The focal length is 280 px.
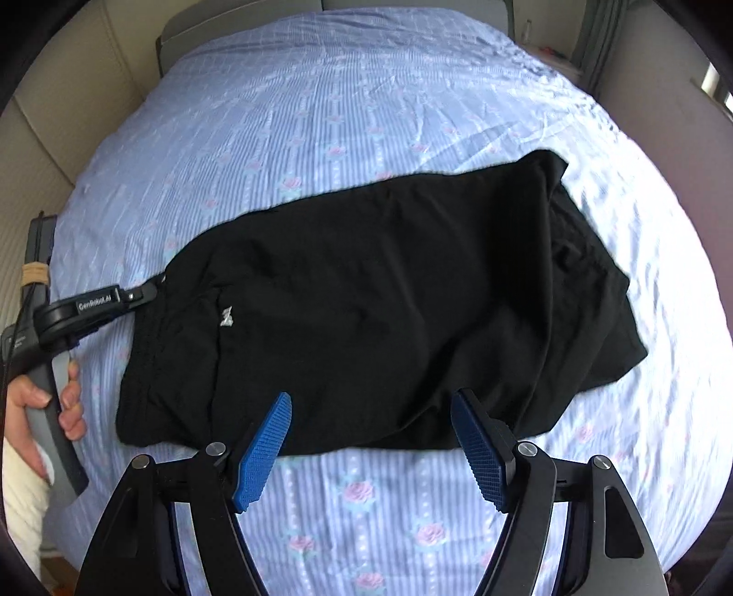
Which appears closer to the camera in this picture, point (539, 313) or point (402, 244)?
point (539, 313)

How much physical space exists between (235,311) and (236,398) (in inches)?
2.85

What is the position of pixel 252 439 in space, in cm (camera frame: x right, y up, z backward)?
(-3.9, -4.2, -8.1)

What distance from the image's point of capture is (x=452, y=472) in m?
0.19

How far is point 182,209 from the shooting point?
0.29 metres

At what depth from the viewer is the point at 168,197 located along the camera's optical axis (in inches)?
11.96

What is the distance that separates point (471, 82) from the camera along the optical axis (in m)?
0.40

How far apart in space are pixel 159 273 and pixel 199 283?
9.2 centimetres

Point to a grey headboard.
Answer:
[320,8]

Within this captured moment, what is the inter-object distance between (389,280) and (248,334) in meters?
0.12

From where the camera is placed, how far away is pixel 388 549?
16.7 centimetres

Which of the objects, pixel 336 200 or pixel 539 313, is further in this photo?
pixel 336 200

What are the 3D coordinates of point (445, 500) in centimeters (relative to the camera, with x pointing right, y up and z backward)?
(5.9, -14.7, -18.1)

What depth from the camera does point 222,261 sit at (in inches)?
9.33

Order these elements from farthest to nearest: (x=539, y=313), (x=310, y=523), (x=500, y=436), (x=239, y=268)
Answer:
1. (x=239, y=268)
2. (x=539, y=313)
3. (x=310, y=523)
4. (x=500, y=436)

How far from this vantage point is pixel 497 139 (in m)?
0.32

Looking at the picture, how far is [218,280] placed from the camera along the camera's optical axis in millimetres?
230

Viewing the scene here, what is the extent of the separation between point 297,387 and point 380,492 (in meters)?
0.10
